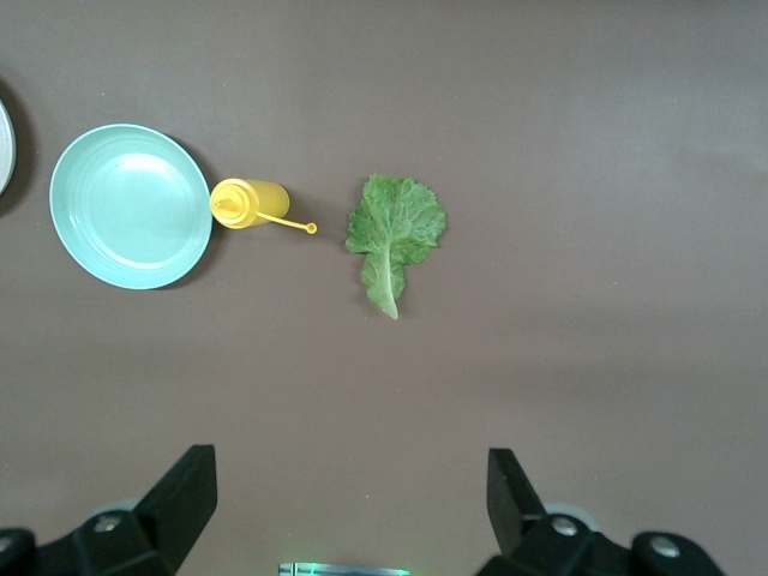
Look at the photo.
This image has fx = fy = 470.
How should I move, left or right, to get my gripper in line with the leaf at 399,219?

Right.

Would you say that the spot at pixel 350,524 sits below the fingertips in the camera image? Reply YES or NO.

YES.

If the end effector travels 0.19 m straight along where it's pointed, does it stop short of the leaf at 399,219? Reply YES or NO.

YES.

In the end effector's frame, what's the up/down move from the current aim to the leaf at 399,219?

Up 0.099 m.

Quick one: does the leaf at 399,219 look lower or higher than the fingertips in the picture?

Higher.

